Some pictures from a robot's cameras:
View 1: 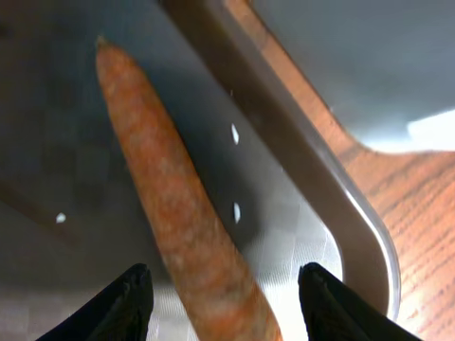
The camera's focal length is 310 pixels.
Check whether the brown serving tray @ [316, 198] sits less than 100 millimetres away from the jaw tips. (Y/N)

Y

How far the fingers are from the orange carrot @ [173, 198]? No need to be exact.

29 millimetres

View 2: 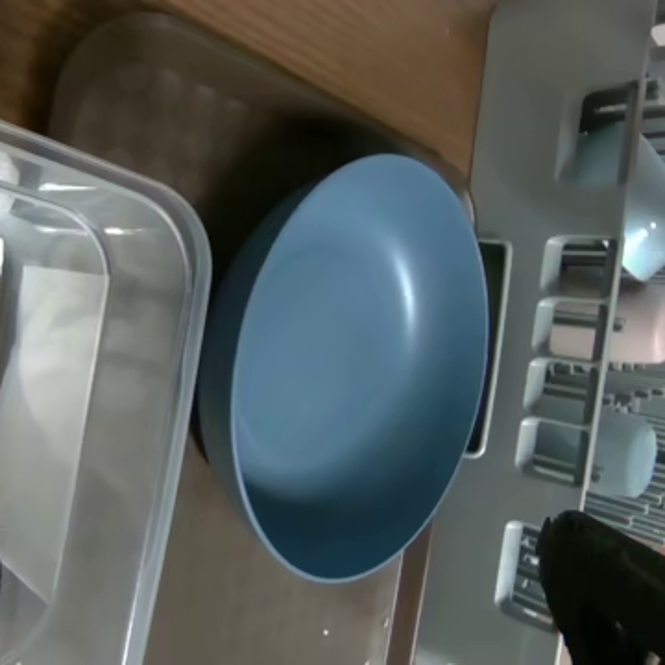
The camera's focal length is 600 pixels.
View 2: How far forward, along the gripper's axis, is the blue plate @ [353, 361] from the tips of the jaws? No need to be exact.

230 millimetres

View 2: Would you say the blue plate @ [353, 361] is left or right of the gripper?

Right

